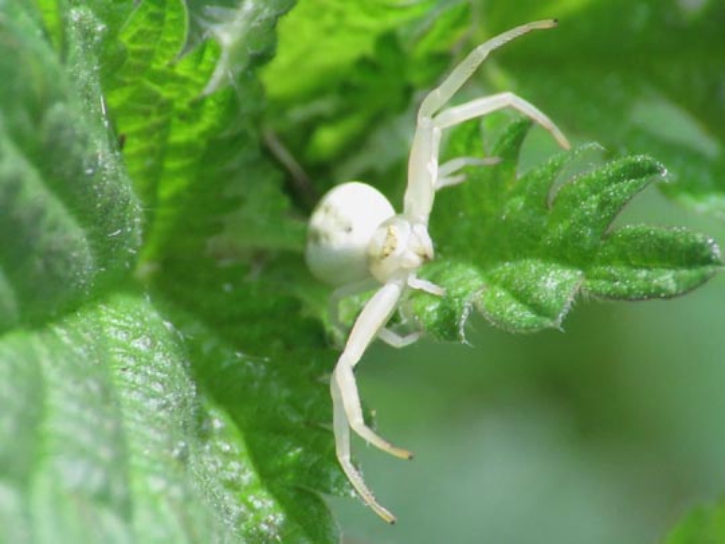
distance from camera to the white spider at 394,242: 8.3 cm.
